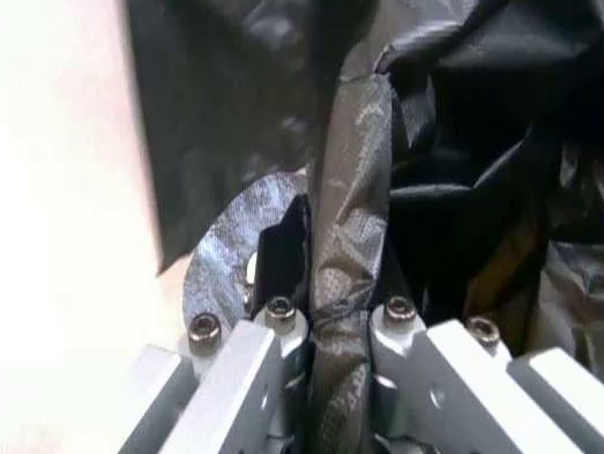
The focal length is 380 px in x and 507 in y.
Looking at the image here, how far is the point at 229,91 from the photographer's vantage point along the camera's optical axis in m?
0.234

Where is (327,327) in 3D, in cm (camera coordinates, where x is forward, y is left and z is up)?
(9.5, -0.6, -1.9)

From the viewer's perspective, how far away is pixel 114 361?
1.025 feet

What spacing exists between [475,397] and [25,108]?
0.261 meters

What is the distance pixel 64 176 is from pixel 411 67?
0.232 m

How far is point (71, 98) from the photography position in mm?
230

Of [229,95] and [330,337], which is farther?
[229,95]

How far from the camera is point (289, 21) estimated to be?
10.57 inches

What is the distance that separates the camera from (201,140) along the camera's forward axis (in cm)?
21.9

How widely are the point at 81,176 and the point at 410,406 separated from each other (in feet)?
0.805

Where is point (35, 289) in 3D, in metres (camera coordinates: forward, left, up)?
(0.258, 0.191, -0.034)

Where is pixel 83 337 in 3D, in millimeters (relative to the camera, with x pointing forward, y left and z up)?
(290, 174, -66)

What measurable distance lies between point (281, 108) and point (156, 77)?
0.128 meters

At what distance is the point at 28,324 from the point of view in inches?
10.41

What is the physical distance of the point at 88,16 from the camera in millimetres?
221

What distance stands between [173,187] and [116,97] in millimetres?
83

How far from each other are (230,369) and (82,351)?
279mm

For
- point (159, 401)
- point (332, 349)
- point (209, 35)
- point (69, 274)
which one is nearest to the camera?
point (159, 401)

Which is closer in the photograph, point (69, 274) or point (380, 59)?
point (380, 59)

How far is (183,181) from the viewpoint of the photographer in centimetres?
21.0

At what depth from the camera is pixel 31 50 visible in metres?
0.210

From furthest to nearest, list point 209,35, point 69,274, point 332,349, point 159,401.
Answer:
point 69,274 → point 209,35 → point 332,349 → point 159,401

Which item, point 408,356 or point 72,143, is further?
point 72,143
